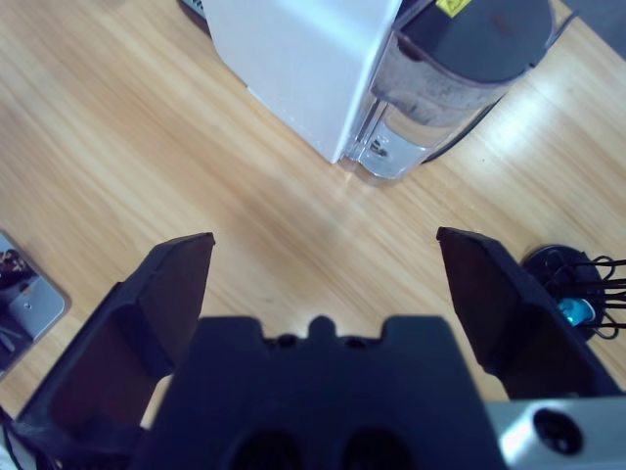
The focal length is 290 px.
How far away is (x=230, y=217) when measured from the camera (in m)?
0.293

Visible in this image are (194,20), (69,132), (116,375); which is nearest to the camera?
(116,375)

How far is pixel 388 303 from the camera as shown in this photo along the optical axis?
0.298 metres

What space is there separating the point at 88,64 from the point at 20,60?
0.078 metres

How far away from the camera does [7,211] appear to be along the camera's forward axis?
0.881 ft

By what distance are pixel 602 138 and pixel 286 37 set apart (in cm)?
41.4

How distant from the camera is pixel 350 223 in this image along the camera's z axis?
306 mm

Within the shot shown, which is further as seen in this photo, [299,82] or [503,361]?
[299,82]

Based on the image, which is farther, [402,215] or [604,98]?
[604,98]

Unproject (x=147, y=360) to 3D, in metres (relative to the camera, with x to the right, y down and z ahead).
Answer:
(-0.047, 0.031, 0.079)

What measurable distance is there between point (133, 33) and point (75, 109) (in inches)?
4.15

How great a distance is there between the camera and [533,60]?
0.157m

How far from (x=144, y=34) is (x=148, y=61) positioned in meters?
0.034

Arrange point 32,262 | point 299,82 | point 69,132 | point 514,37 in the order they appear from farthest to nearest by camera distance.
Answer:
point 69,132, point 32,262, point 299,82, point 514,37

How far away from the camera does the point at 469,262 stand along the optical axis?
0.096 meters

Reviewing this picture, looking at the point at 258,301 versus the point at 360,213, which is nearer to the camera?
the point at 258,301

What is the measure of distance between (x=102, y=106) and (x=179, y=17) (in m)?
0.134

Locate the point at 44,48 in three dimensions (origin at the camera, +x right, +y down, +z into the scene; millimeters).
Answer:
(-299, -217, 297)

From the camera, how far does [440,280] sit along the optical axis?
0.308 m

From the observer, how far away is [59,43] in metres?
0.300

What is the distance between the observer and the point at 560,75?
1.207ft

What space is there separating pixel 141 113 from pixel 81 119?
59 millimetres

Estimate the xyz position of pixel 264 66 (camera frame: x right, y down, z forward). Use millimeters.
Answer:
(-50, -161, 256)
